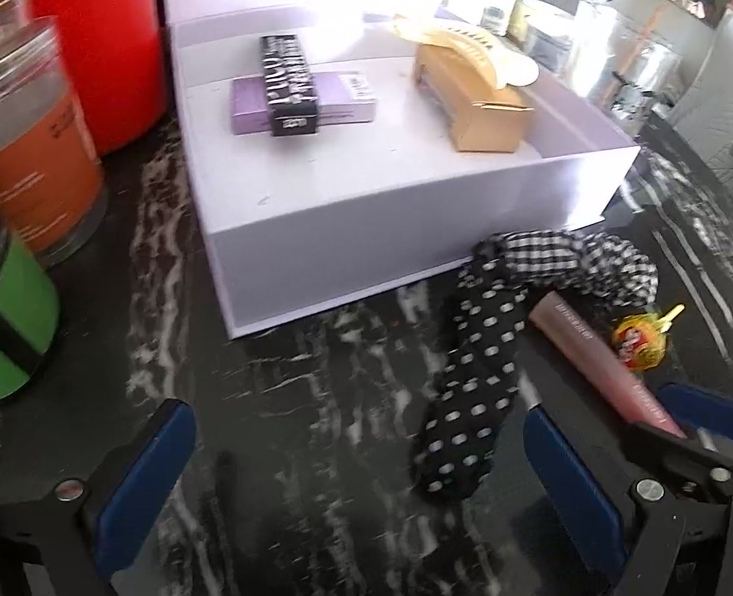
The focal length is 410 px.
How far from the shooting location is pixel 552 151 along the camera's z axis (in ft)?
0.79

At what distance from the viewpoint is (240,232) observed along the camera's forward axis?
4.59 inches

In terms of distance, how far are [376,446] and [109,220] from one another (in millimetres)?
176

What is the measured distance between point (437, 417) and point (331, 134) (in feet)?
0.58

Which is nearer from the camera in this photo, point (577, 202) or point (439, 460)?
point (439, 460)

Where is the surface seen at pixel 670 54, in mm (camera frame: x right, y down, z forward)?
(204, -158, 177)

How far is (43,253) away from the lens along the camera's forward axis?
15.5 centimetres

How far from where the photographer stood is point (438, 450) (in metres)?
0.13

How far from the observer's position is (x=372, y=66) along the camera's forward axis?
297mm

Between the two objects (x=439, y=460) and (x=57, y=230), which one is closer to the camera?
(x=439, y=460)

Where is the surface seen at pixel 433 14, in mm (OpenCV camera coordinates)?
(60, -244, 287)

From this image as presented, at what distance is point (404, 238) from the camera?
155 millimetres

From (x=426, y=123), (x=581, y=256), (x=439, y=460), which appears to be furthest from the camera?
(x=426, y=123)

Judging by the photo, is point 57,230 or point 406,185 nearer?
point 406,185

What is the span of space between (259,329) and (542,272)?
0.12 metres

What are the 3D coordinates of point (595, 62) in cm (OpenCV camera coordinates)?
(15.9, -15.9, 21.2)

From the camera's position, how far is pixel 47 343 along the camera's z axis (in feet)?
0.44

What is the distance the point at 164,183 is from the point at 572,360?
0.23 metres

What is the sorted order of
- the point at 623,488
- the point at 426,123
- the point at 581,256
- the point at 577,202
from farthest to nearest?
the point at 426,123
the point at 577,202
the point at 581,256
the point at 623,488

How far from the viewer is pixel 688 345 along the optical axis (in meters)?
0.18

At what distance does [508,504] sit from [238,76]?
0.32 metres

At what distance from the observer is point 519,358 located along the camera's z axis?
0.17 m

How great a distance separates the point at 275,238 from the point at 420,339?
7.5 centimetres
